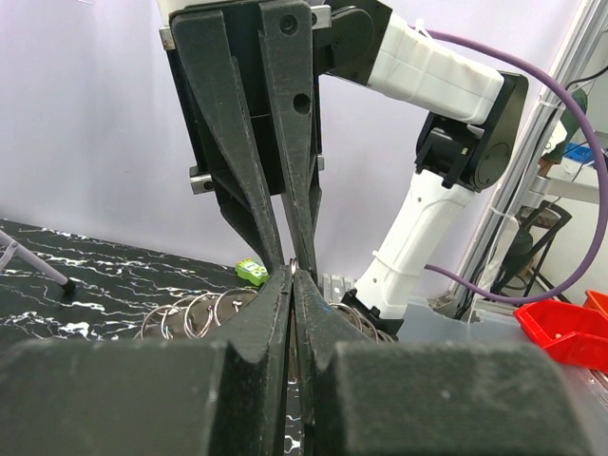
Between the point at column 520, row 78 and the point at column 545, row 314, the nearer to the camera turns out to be the point at column 520, row 78.
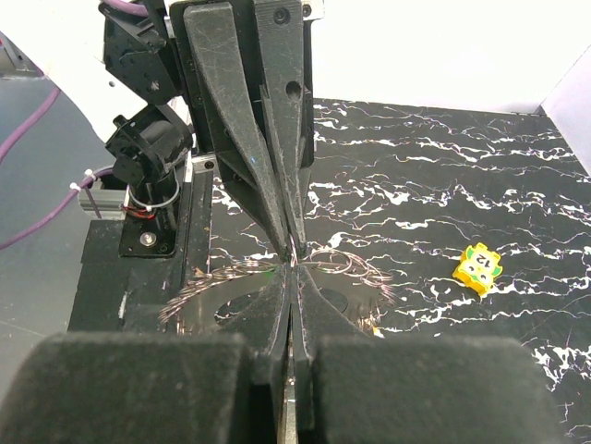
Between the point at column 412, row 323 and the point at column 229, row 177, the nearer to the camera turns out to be the point at column 229, row 177.
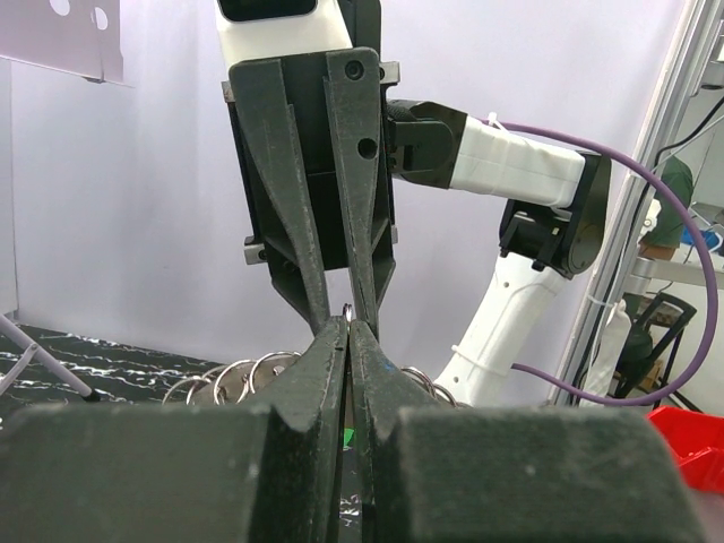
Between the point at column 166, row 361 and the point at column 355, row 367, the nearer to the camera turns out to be the point at column 355, row 367.
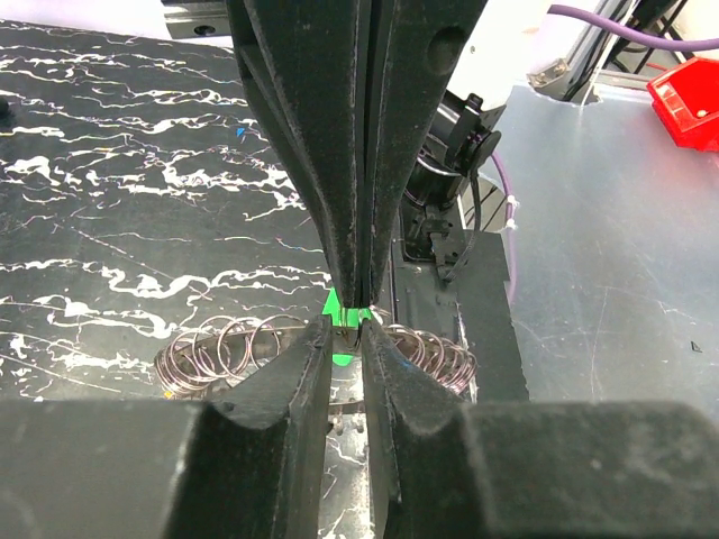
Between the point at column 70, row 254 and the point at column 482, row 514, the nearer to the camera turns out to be the point at column 482, row 514.
